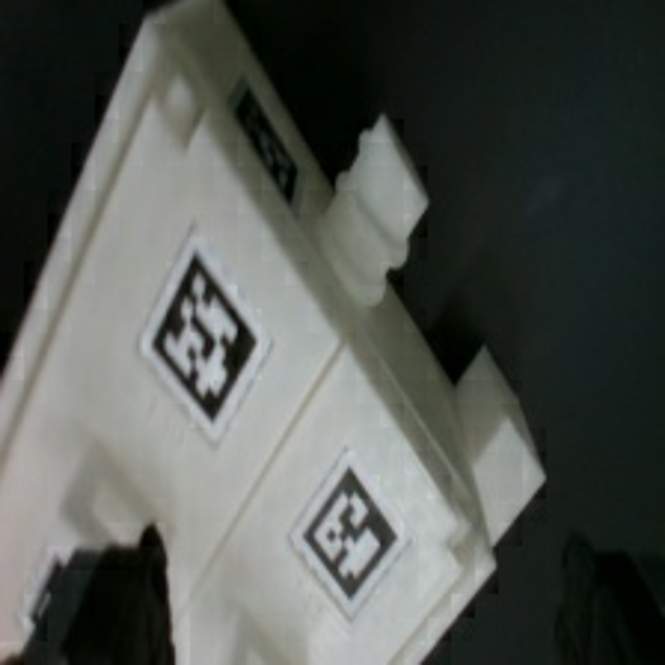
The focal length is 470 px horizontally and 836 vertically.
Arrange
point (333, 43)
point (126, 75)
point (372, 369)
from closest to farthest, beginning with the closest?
point (126, 75), point (372, 369), point (333, 43)

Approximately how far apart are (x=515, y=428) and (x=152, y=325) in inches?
4.52

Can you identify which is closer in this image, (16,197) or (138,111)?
(138,111)

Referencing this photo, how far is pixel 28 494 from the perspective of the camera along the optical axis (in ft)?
0.44

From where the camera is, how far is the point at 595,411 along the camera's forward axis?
190 millimetres

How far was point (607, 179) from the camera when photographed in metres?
0.17

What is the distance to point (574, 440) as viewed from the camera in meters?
0.19

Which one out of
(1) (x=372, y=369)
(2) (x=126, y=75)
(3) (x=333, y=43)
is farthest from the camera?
(3) (x=333, y=43)

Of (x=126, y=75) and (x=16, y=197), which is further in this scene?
(x=16, y=197)

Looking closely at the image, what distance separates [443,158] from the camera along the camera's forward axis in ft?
0.54

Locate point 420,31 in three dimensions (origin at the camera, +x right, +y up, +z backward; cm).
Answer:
(2.7, 5.5, -15.5)

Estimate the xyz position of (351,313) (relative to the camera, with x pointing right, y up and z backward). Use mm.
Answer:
(4, 2, -129)

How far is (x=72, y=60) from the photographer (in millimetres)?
158

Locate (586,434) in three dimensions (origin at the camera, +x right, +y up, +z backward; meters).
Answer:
(0.102, -0.025, -0.193)

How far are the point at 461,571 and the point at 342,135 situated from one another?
0.09m

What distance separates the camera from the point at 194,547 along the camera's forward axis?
138 millimetres

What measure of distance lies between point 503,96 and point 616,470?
10.6 centimetres

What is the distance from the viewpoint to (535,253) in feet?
0.57

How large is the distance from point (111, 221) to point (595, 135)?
0.503 feet

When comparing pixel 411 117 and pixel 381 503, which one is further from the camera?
pixel 411 117

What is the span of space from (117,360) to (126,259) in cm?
1.7

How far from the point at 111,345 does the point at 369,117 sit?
91 mm

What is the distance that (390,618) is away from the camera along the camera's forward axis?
0.14 m
